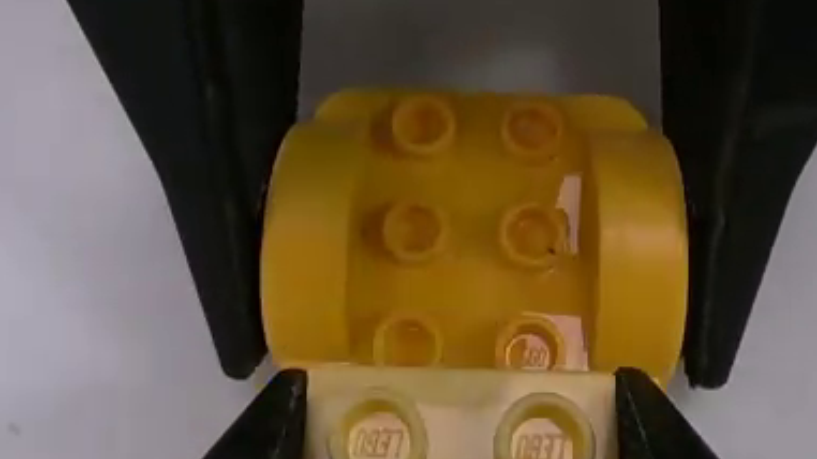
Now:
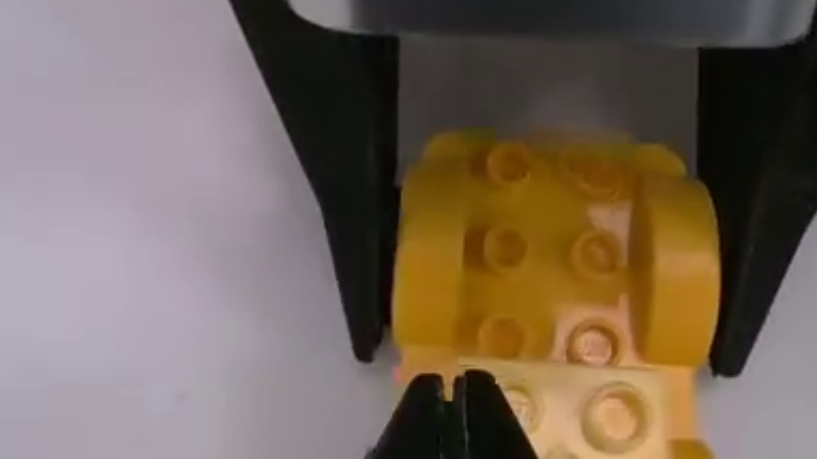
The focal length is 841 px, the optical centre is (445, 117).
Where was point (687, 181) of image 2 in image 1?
[649, 139]
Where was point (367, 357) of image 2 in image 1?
[240, 371]
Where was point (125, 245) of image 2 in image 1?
out of view
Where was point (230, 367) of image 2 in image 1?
[90, 391]
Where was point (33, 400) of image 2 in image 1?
out of view
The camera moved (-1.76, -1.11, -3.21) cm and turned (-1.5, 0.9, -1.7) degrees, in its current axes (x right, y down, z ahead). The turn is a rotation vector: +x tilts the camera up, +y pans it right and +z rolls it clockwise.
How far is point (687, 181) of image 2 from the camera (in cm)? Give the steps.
In image 1: (649, 139)
Lens distortion: small
Corrected for the turn = (649, 139) rotated by (1.5, -0.9, 1.7) degrees = (635, 123)
Disparity in y = 123 - 181 = -58 px
Pixels from centre = 123 - 117 = 6 px
Depth = (focal length · move down - pixels from centre · move ahead) / disparity = (841 · (-1.11) - 6 · (-3.21)) / (-58) = (-933.51 - (-19.26)) / (-58) = -914.25 / (-58) = 15.8 cm
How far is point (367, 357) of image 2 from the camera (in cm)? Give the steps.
In image 1: (240, 371)
Lens distortion: small
Corrected for the turn = (240, 371) rotated by (1.5, -0.9, 1.7) degrees = (220, 342)
Disparity in x = 220 - 367 = -147 px
Pixels from centre = 220 - 445 = -225 px
Depth = (focal length · move right - pixels from centre · move ahead) / disparity = (841 · (-1.76) - (-225) · (-3.21)) / (-147) = (-1480.16 - 722.25) / (-147) = -2202.41 / (-147) = 15.0 cm
